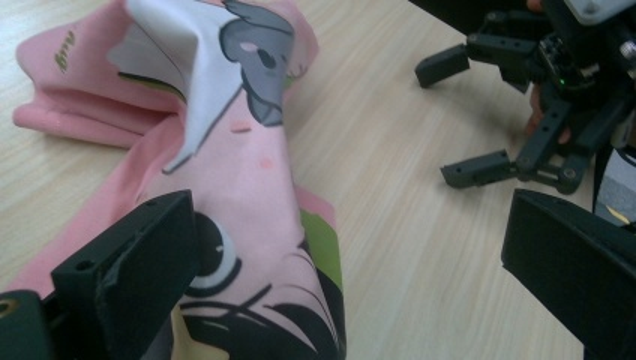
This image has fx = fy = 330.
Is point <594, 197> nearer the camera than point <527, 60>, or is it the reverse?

point <527, 60>

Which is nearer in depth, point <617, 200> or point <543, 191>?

point <543, 191>

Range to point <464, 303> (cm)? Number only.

18.6

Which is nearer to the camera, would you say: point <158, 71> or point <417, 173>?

point <158, 71>

